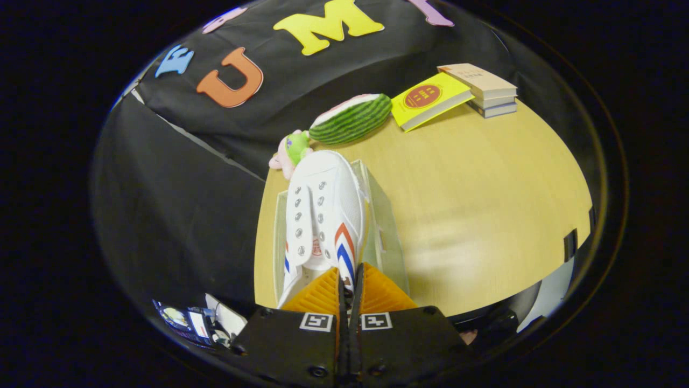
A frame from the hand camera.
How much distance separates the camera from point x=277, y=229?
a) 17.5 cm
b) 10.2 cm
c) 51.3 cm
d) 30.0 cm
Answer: d) 30.0 cm
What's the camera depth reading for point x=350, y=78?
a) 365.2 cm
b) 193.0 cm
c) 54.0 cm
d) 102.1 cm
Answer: c) 54.0 cm
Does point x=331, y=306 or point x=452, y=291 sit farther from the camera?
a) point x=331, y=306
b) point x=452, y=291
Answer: b) point x=452, y=291
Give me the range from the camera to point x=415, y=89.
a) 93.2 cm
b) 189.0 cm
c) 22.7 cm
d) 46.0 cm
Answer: d) 46.0 cm
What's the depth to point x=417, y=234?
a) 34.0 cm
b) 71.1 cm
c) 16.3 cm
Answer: a) 34.0 cm
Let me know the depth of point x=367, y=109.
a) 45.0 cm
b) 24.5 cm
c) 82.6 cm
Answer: a) 45.0 cm
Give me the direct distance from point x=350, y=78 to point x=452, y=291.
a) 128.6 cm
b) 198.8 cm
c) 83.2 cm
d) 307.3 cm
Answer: c) 83.2 cm
